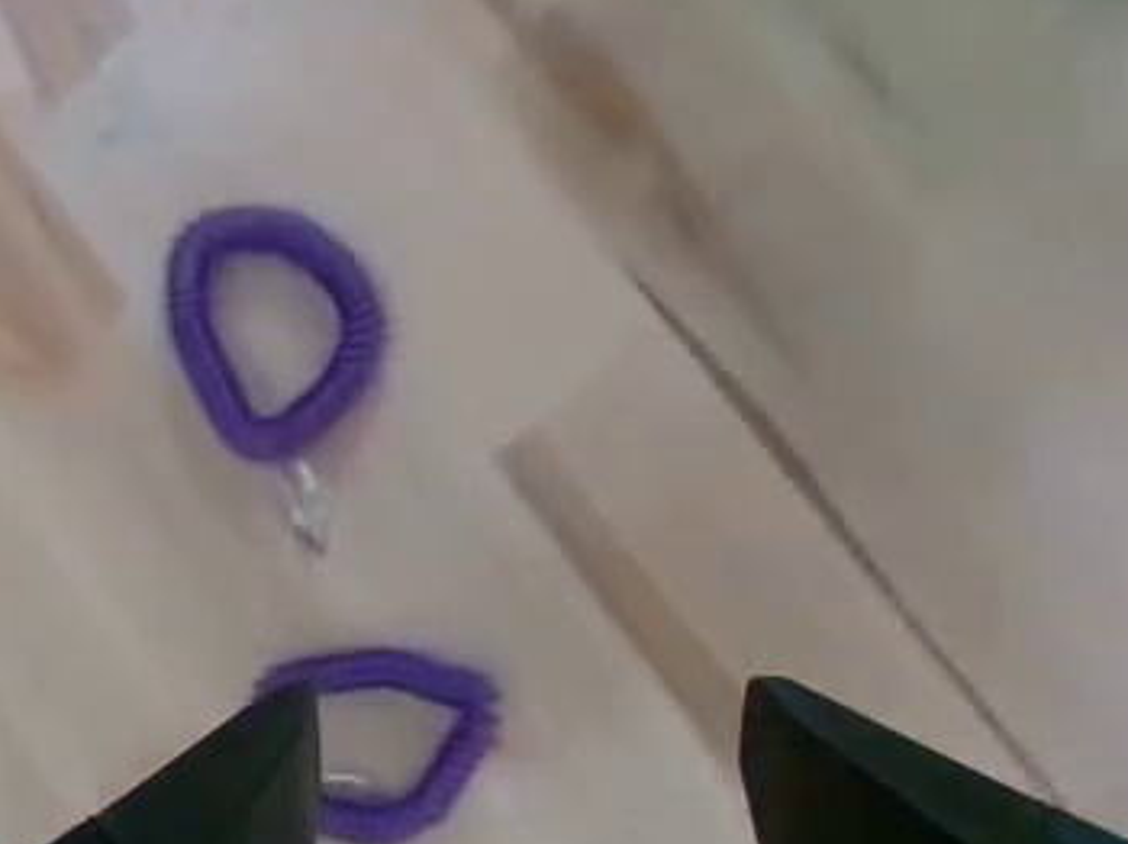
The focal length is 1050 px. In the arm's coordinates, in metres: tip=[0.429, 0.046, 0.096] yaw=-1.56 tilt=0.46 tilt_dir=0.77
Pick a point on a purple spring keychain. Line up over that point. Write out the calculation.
Purple spring keychain: at (240, 230)
Spot straight below the gripper: (676, 637)
Offset right in the picture ~ -0.092 m
Offset up in the picture ~ 0.086 m
Picture right, in the arm's axes = (cos(yaw), sin(yaw)) = (cos(-1.56), sin(-1.56)) = (0.011, -1.000)
Picture up, in the arm's axes = (-sin(yaw), cos(yaw)) = (1.000, 0.011)
Move = offset right * picture right + offset up * picture up = -0.092 * (0.011, -1.000) + 0.086 * (1.000, 0.011) = (0.085, 0.093) m
Goal = tip + move = (0.429, 0.046) + (0.085, 0.093) = (0.514, 0.139) m
Distance to move = sqrt(0.085**2 + 0.093**2) = 0.126 m
Lined up before moving (within 0.02 m)? 0.126 >= 0.02, so no
